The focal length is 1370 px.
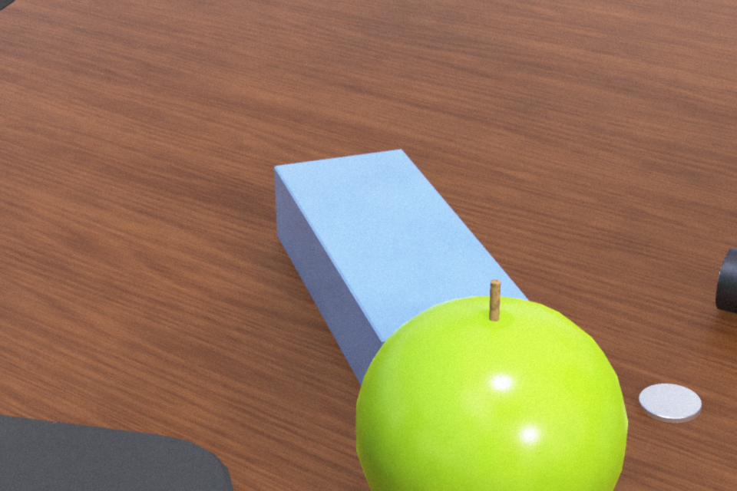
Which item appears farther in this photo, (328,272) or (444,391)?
(328,272)

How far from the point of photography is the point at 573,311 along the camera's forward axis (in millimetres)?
453

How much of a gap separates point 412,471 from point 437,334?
0.033 meters

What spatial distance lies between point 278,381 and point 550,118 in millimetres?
236

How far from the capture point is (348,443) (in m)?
0.388

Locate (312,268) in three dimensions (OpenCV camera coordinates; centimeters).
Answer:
(-1.9, 0.8, 45.5)

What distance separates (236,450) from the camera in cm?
38.6

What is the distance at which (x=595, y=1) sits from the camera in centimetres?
75.3

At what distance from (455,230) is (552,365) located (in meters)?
0.131

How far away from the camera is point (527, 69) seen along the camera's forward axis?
65.9 cm

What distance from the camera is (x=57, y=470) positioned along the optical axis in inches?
14.24

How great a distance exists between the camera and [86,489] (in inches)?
13.96

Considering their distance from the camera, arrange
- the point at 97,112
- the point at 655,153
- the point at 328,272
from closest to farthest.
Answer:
1. the point at 328,272
2. the point at 655,153
3. the point at 97,112

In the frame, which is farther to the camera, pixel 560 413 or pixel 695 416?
pixel 695 416

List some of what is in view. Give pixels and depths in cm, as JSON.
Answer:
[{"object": "coin", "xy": [669, 403], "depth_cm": 40.1}]

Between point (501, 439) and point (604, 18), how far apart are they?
46.0 centimetres

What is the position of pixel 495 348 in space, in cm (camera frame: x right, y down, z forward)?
(3.0, 2.4, 31.8)

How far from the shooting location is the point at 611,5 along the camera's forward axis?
2.450ft
